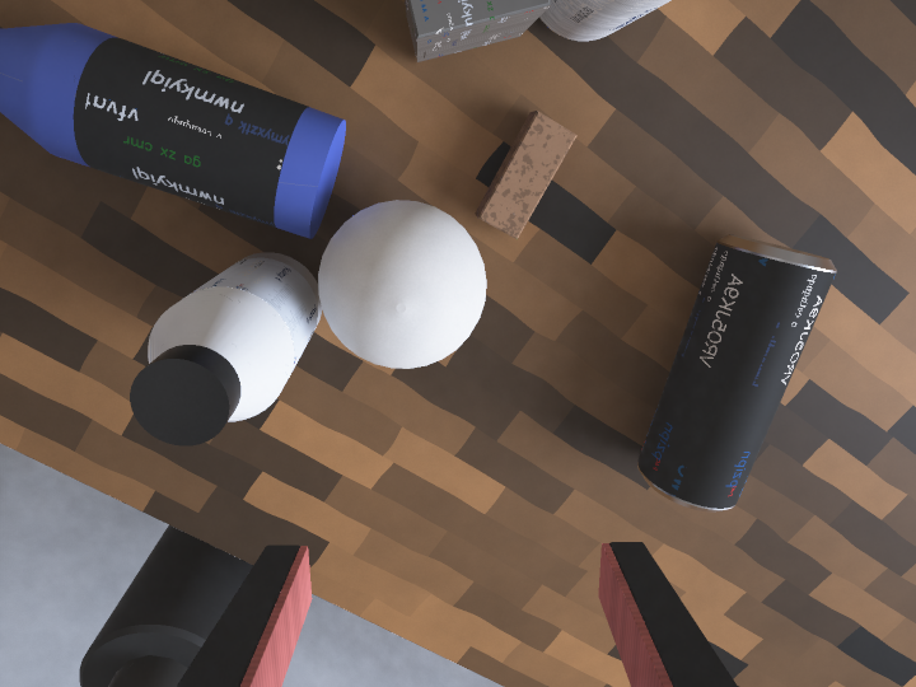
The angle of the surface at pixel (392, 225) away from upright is 37°.
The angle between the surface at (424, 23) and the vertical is 90°.
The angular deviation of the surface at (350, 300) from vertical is 55°.
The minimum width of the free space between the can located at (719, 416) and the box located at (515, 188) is 8.6 cm.
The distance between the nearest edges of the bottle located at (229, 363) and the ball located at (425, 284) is 0.8 cm.
